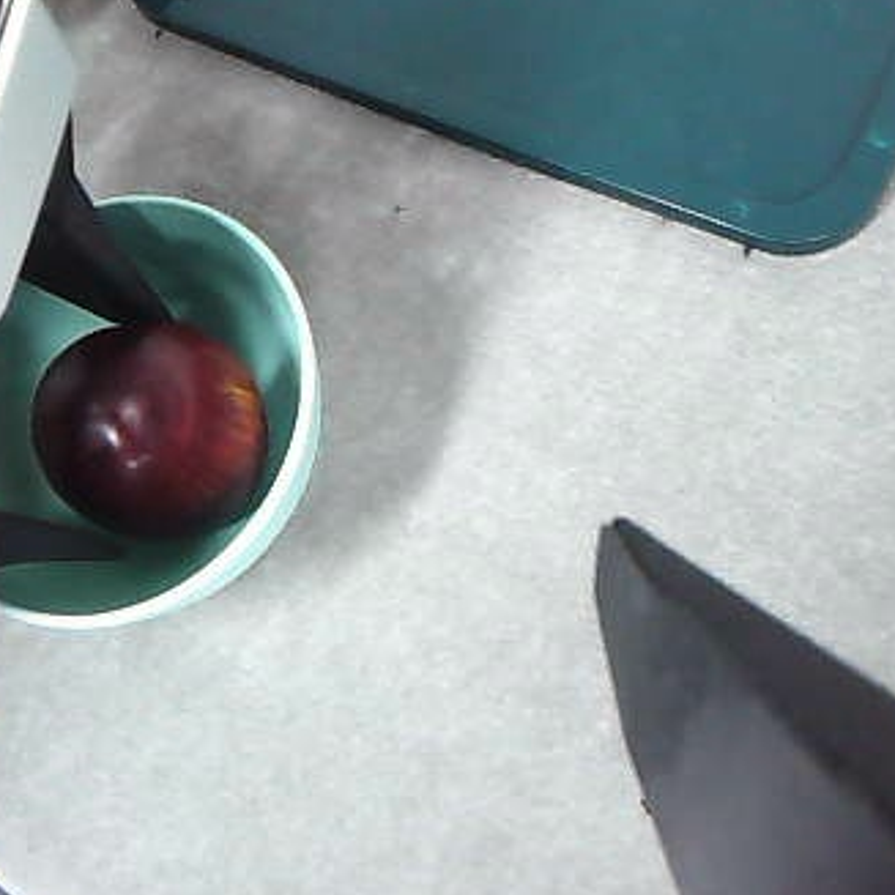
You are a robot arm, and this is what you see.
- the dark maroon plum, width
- about 6.3 cm
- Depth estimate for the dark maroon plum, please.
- about 32.0 cm
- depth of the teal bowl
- about 37.6 cm
